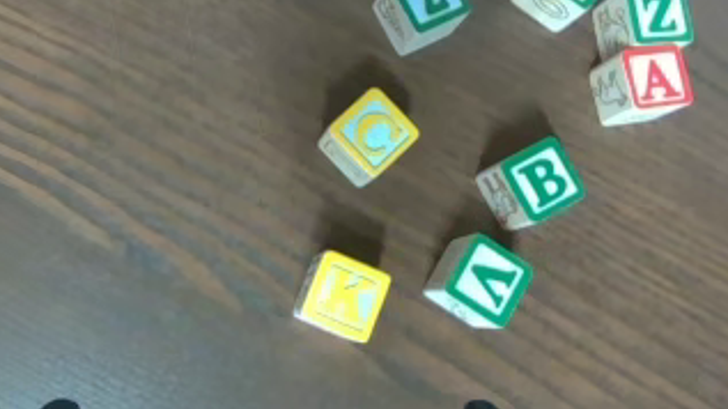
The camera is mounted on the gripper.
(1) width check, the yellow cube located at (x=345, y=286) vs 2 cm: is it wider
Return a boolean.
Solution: true
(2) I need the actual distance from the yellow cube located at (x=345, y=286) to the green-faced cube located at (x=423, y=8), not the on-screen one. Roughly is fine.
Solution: The straight-line distance between the yellow cube located at (x=345, y=286) and the green-faced cube located at (x=423, y=8) is 13 cm.
